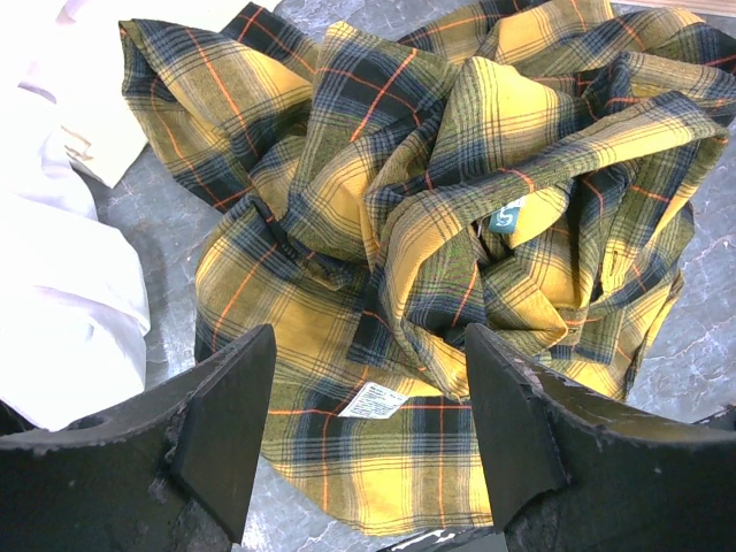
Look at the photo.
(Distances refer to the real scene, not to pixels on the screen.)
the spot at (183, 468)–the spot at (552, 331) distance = 238 mm
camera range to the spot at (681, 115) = 221 mm
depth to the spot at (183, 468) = 77 mm
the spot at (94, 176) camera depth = 323 mm
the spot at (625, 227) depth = 300 mm
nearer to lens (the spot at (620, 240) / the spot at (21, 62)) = the spot at (21, 62)
